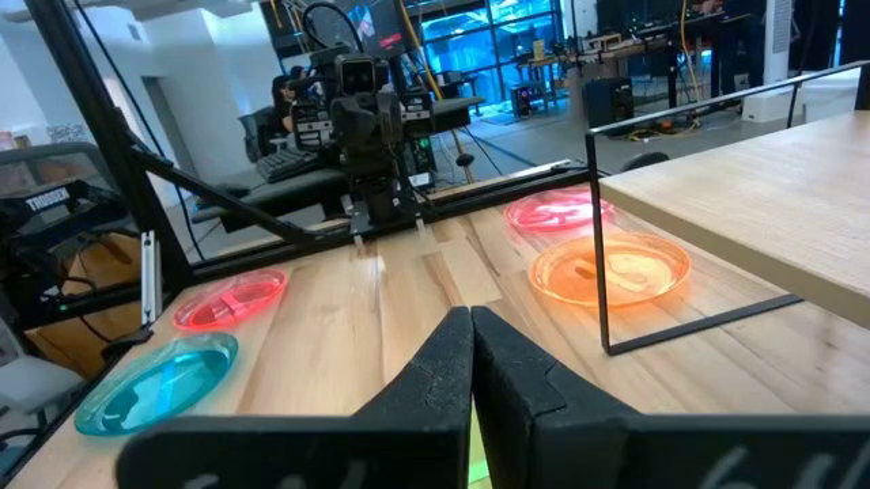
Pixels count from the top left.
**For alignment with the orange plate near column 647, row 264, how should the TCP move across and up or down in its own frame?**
right: 220 mm, then down: 125 mm

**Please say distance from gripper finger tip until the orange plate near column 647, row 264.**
422 mm

